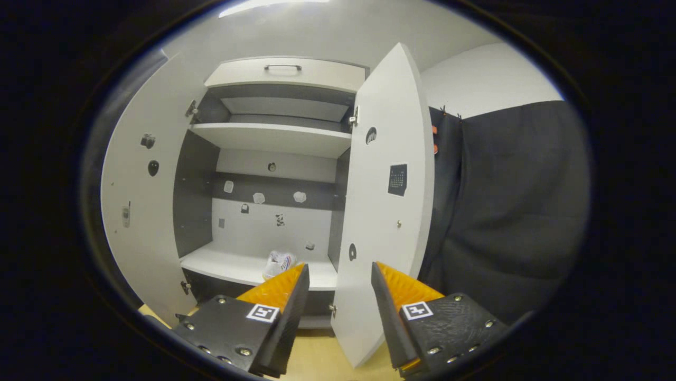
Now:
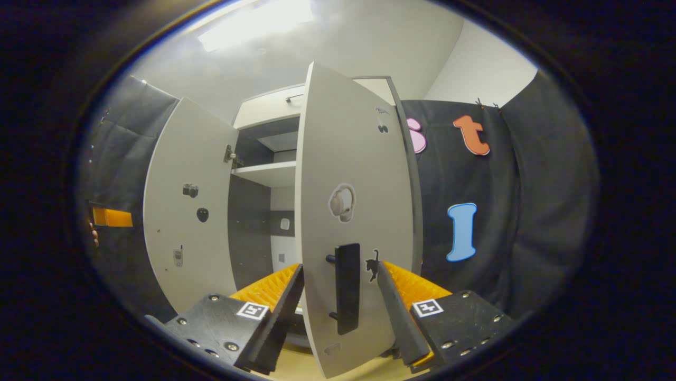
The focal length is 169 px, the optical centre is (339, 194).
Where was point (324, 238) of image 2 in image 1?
moved
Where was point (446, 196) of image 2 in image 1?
hidden
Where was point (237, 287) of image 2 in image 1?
[179, 254]
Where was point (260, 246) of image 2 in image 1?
[202, 209]
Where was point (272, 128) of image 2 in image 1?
[238, 91]
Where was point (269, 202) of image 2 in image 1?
[216, 163]
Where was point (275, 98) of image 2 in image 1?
[254, 64]
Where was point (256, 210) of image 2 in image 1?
[203, 169]
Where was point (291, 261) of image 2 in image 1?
[229, 227]
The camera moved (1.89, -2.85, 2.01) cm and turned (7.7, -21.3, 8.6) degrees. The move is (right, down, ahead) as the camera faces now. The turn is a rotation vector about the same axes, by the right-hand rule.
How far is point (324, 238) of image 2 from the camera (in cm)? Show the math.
Match in image 1: it moved, so can't triangulate
Estimated depth ≈ 18.5 cm
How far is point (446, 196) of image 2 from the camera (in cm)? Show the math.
Match in image 1: hidden, so can't triangulate
Estimated depth ≈ 67.6 cm
